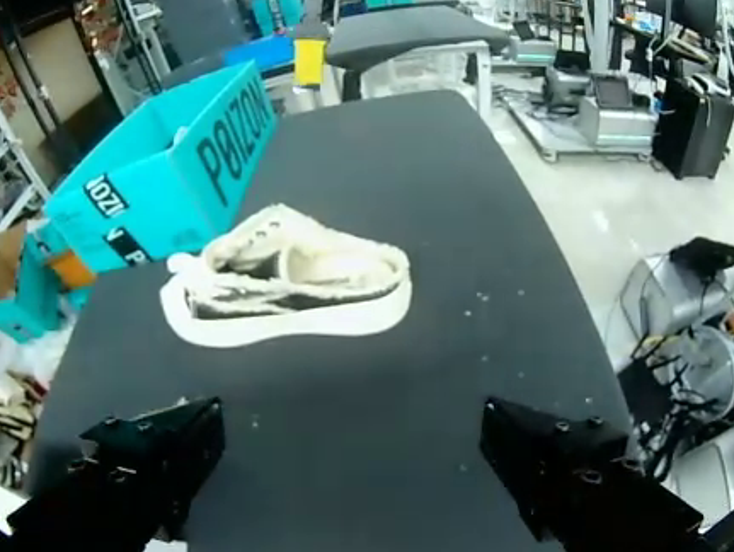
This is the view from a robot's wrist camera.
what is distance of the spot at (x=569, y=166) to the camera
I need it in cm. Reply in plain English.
Its depth is about 161.7 cm.
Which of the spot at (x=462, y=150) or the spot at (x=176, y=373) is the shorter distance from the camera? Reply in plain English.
The spot at (x=176, y=373) is nearer.
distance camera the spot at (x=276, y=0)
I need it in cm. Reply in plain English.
Approximately 144.9 cm.
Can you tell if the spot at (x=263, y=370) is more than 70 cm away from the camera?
nope
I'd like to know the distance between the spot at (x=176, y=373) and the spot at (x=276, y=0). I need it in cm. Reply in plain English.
Roughly 193.4 cm in a straight line.
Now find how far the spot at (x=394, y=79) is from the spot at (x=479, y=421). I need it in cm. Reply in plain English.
Around 290.0 cm.
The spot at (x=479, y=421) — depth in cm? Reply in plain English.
Close to 25.7 cm.
